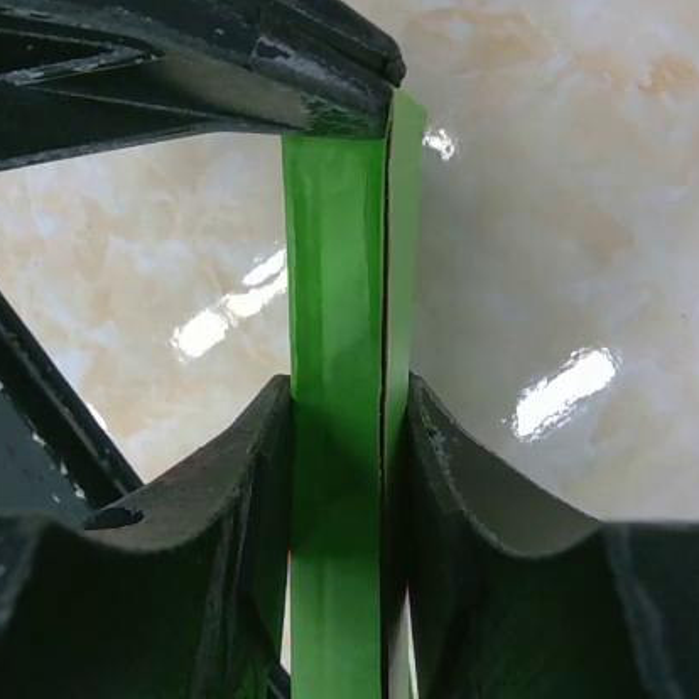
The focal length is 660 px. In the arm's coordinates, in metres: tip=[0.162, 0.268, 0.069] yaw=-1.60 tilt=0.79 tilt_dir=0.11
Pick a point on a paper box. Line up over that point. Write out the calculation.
Paper box: at (343, 277)
Going straight down, the gripper lands at: (351, 389)
Gap right in the picture ~ 0.002 m
Gap up in the picture ~ 0.027 m
Picture right, in the arm's axes = (cos(yaw), sin(yaw)) = (cos(-1.60), sin(-1.60)) = (-0.029, -1.000)
Picture up, in the arm's axes = (-sin(yaw), cos(yaw)) = (1.000, -0.029)
Move = gap right * picture right + gap up * picture up = 0.002 * (-0.029, -1.000) + 0.027 * (1.000, -0.029) = (0.027, -0.003) m
Target = tip + move = (0.162, 0.268) + (0.027, -0.003) = (0.189, 0.265) m
Distance to move = sqrt(0.027**2 + (-0.003)**2) = 0.027 m
Lined up to begin with (within 0.02 m)? 0.027 >= 0.02, so no
